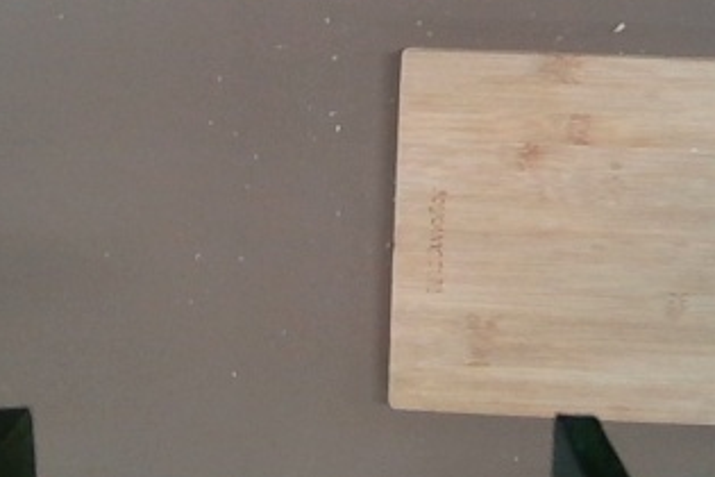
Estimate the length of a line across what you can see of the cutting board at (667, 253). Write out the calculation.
Real size ≈ 23.6 cm
Opposite edges: (660, 420), (676, 59)
Size in the image = √((676 − 660)² + (420 − 59)²) = 361 px
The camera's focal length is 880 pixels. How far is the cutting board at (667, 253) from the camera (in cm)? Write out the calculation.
Distance from the camera = focal length × real size / size in the image = 880 × 23.6 / 361 = 57.5 cm
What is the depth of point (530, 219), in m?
0.548
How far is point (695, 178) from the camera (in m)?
0.537
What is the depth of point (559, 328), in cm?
56.1
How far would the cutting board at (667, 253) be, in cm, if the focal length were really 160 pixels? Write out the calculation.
Distance from the camera = focal length × real size / size in the image = 160 × 23.6 / 361 = 10.5 cm
